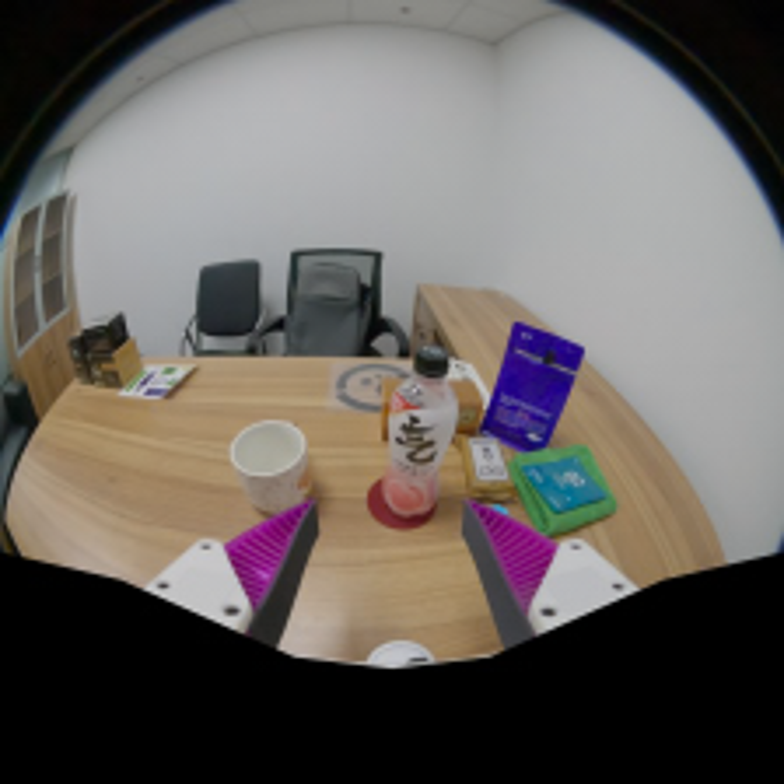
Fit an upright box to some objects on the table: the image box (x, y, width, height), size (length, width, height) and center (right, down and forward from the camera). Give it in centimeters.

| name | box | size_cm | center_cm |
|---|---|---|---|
| white cup | [231, 420, 81, 94] | [9.4, 9.2, 8.9] | [-14.3, 9.8, 34.2] |

